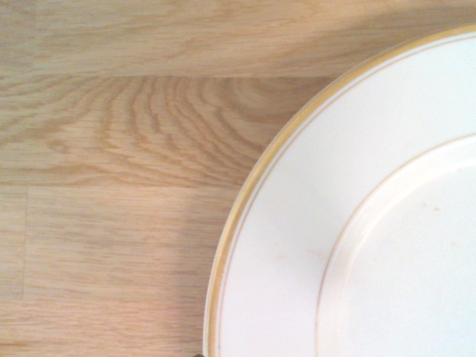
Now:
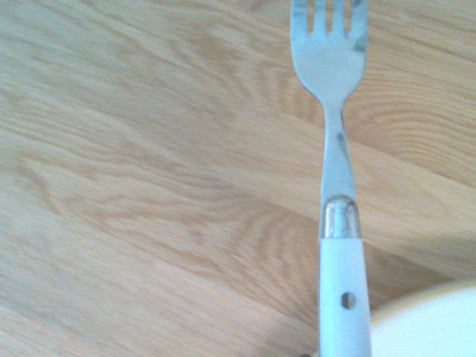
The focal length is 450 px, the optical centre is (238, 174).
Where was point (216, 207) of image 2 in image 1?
[75, 110]
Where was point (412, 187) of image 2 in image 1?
out of view
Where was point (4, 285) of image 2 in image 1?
out of view
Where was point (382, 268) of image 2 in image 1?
[271, 97]
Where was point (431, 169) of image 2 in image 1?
out of view
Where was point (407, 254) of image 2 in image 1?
[290, 72]
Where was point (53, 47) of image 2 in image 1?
out of view
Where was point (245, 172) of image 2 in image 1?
[89, 58]
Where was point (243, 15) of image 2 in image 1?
out of view
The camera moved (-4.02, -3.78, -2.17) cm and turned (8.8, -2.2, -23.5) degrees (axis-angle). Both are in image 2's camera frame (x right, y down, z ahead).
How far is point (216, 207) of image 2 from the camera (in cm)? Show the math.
Match in image 1: (75, 110)
Lens distortion: small
Without the rotation = (75, 110) rotated by (-8.8, 2.2, 23.5) degrees = (121, 124)
Parallax in x = 121 − 216 = -95 px
Pixels from centre = 121 − 238 = -117 px
Depth = (focal length × move right − pixels from centre × move ahead) / parallax = (450 × (-4.02) − (-117) × (-2.17)) / (-95) = (-1809 − 253.89) / (-95) = -2062.89 / (-95) = 21.7 cm
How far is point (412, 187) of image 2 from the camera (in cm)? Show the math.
Match in image 1: out of view, so can't triangulate
Estimated depth ≈ 21.3 cm
